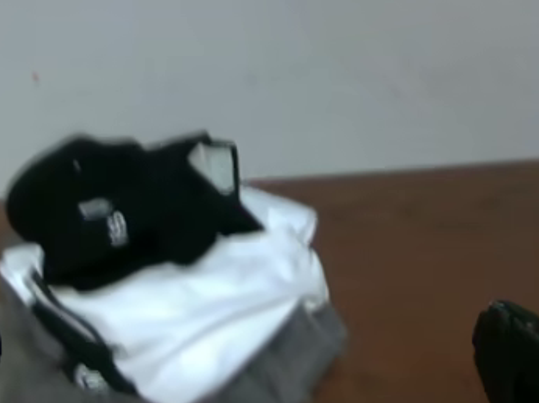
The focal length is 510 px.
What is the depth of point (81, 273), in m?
0.349
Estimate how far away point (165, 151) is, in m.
0.455
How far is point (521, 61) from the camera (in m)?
0.685
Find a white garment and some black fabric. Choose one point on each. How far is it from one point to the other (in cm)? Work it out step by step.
White garment: pixel (184, 319), depth ~ 34.9 cm
Black fabric: pixel (153, 198), depth ~ 37.0 cm
Gap in the image plane ~ 8.5 cm
Depth gap = 37.0 - 34.9 = 2.1 cm
Straight-line distance = sqrt(gap in the image plane**2 + depth gap**2) = sqrt(8.5**2 + 2.1**2) = 8.8 cm
